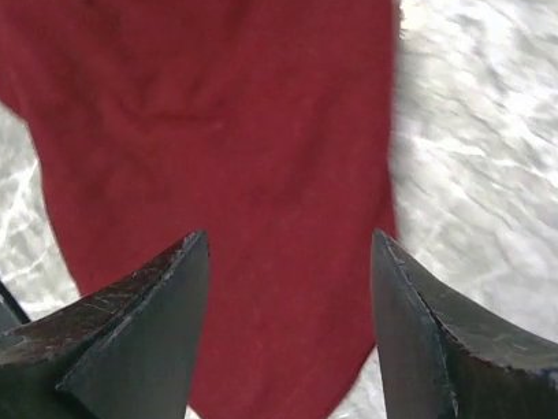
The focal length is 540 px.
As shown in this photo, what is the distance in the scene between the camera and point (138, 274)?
11.5cm

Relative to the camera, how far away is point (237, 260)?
29.7 cm

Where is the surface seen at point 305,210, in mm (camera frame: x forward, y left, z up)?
(283, -14, 0)

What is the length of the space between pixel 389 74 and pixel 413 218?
7.2 cm

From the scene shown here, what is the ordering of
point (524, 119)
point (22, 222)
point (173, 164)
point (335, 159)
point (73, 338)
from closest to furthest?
point (73, 338), point (524, 119), point (335, 159), point (173, 164), point (22, 222)

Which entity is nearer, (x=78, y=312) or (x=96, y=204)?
(x=78, y=312)

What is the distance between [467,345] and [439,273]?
0.201 metres

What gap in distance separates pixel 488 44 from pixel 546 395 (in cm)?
23.6

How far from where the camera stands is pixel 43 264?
13.36 inches

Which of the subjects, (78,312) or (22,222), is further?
(22,222)

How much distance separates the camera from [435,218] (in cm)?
26.4

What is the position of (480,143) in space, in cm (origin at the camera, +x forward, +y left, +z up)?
(25.4, -9.8, 3.2)

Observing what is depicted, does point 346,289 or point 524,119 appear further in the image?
point 346,289

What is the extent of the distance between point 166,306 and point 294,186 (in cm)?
18.1

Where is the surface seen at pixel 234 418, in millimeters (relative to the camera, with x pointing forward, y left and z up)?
(306, 24, -116)

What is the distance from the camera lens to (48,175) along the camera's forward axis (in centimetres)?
32.0

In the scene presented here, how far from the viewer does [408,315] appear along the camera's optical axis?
0.092 m

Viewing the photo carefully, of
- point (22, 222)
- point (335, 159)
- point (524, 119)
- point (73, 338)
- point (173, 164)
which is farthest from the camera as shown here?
point (22, 222)

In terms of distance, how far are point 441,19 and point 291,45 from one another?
7.5cm

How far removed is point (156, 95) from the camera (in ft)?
0.990

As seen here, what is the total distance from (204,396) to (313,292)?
0.293ft

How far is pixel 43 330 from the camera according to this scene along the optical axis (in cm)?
8.6

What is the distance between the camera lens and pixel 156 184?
307mm
